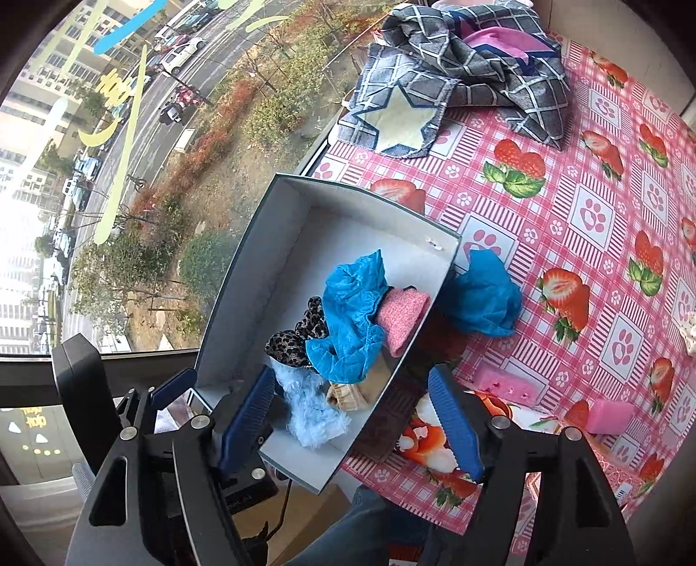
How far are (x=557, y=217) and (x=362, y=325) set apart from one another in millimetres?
276

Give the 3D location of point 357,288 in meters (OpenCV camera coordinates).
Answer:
(0.007, -0.009, 0.263)

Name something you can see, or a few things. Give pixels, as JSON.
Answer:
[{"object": "tablecloth", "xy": [609, 209]}]

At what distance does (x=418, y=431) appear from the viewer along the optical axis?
8.96 inches

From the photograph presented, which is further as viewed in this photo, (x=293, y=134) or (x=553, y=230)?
(x=293, y=134)

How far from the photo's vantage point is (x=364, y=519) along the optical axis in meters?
0.360

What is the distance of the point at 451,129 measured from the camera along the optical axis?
0.980ft

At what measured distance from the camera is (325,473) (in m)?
0.255

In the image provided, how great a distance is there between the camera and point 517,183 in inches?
10.51

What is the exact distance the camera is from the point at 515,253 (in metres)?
0.267

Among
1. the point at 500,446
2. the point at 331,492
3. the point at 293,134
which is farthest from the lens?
the point at 293,134

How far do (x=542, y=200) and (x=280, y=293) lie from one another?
0.369 m

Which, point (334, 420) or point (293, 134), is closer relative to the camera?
point (334, 420)

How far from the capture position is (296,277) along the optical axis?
35.2cm

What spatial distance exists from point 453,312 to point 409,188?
0.554 feet

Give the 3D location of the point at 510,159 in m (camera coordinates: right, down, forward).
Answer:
(0.207, -0.179, 0.270)

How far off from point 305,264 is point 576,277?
0.349m

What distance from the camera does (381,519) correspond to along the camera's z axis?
0.366 m
